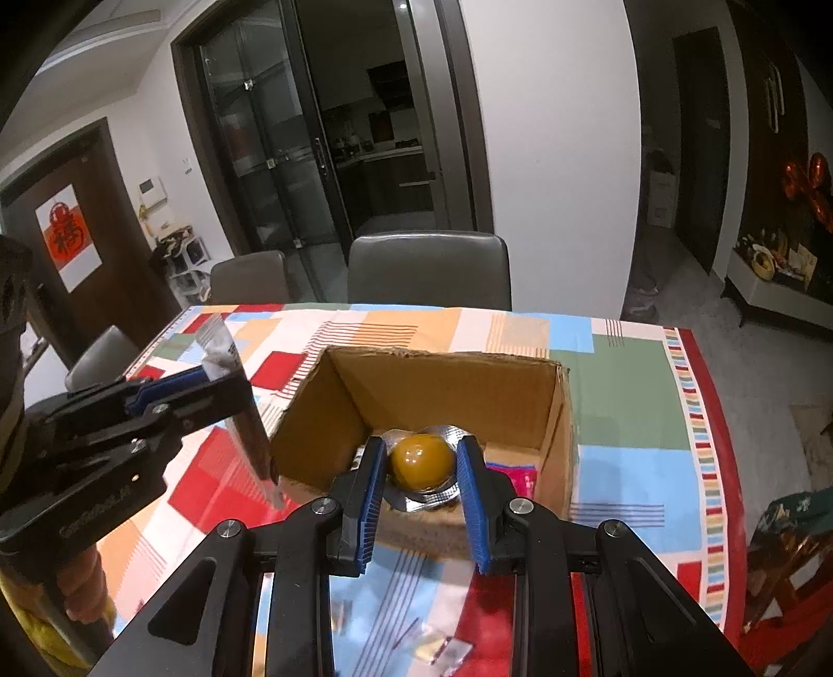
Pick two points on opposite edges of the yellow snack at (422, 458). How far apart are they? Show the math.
Physical span: about 2.1 cm
Edges: (420, 434), (425, 490)
Span in the image = sqrt((425 - 420)^2 + (490 - 434)^2) = 56 px
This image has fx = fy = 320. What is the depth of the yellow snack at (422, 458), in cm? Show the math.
Distance = focal length * physical span / span in the image = 320 * 2.1 / 56 = 12.0 cm
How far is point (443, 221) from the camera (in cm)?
151.6
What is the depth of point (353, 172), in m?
2.899
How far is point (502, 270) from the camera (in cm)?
58.3
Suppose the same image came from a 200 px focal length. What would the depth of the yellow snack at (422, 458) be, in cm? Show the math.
Distance = focal length * physical span / span in the image = 200 * 2.1 / 56 = 7.5 cm
